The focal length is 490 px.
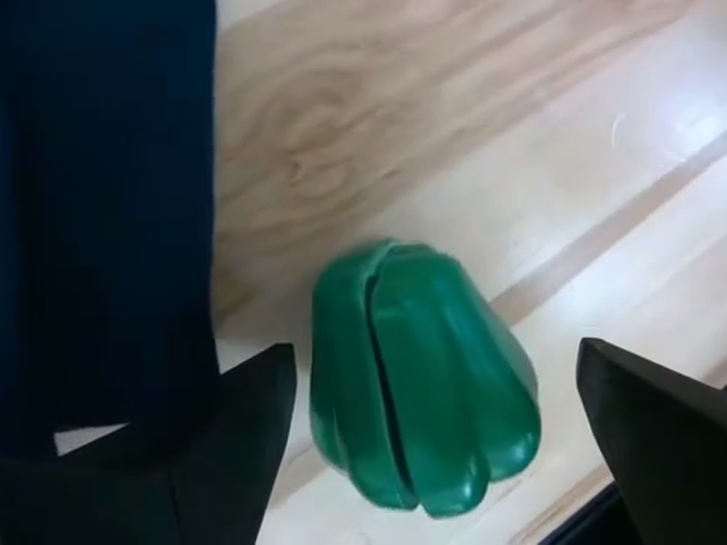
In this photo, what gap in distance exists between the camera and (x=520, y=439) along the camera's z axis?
88mm

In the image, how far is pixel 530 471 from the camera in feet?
0.612

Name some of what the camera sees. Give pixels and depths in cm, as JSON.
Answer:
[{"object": "ribbed plastic toy pepper", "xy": [418, 383], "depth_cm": 8.6}]

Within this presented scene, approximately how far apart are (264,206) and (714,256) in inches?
6.73

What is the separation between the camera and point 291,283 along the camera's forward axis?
11.0cm

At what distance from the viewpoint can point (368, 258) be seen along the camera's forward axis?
100 millimetres

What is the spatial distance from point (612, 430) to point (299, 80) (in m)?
0.088

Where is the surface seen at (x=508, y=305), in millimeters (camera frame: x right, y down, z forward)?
(43, 10, 142)

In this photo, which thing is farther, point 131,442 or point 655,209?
point 655,209

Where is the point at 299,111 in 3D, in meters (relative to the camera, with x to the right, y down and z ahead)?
(-0.012, -0.031, 0.095)

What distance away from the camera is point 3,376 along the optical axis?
7.8 centimetres

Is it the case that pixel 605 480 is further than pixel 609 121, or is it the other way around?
pixel 605 480

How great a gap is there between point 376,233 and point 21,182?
6.6 cm

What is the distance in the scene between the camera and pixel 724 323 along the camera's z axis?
204mm

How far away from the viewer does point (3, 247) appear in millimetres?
73

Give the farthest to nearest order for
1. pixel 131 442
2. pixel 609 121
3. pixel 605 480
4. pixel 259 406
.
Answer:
pixel 605 480, pixel 609 121, pixel 259 406, pixel 131 442

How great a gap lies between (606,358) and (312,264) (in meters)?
0.063

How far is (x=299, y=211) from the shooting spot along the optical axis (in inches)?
4.08
